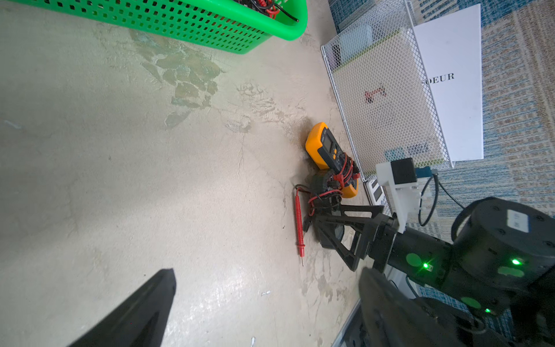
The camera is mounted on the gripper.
Input: Does aligning the hand with the green basket at 218,24 involve moving right?
Output: no
Input: does the yellow multimeter at 322,147 fall within 0.7 m of gripper tips
Output: yes
Input: How far should I advance the hand so its fingertips are level with the green basket at 218,24? Use a full sentence.
Output: The green basket at 218,24 lies ahead of the gripper tips, along the gripper axis, by 0.196 m.
